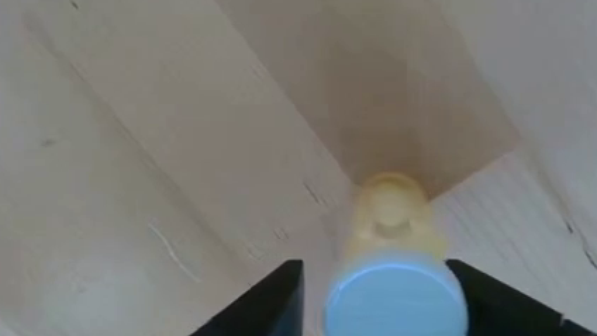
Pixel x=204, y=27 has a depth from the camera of 13 cm.
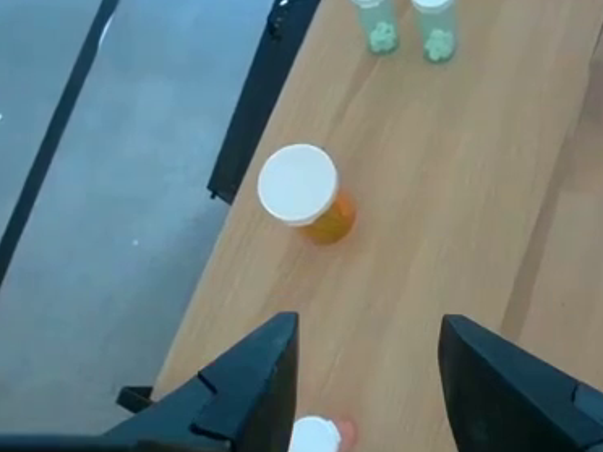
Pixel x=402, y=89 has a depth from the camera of 36 cm.
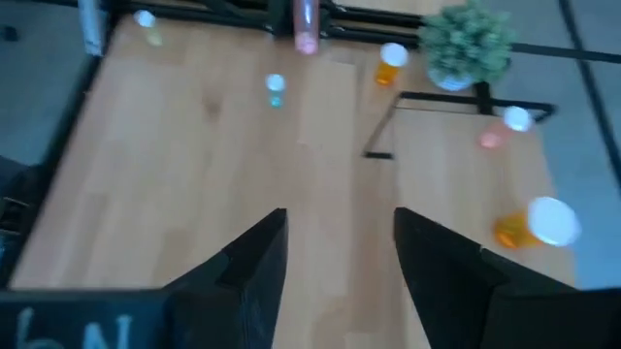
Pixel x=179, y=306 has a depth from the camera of 4 cm.
